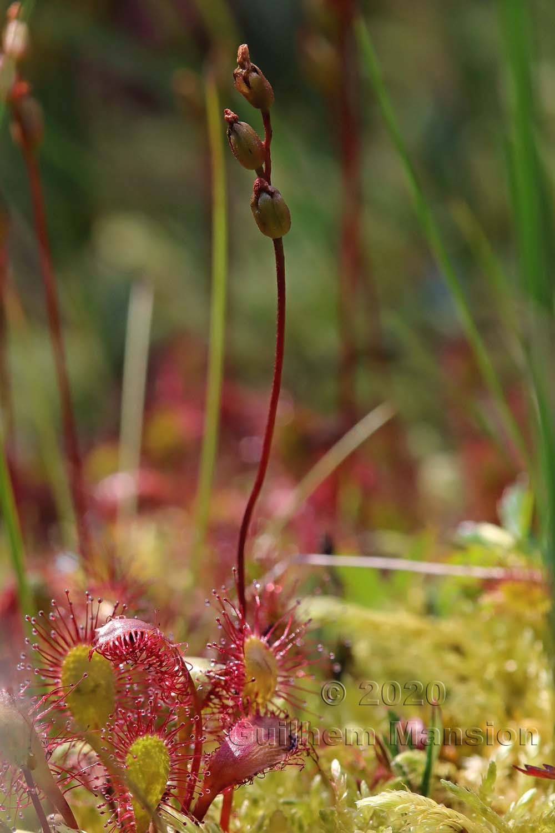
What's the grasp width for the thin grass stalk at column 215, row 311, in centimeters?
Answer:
0.2 cm
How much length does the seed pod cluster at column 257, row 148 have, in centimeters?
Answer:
1.8 cm
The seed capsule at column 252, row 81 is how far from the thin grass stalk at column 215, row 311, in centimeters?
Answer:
5.9 cm
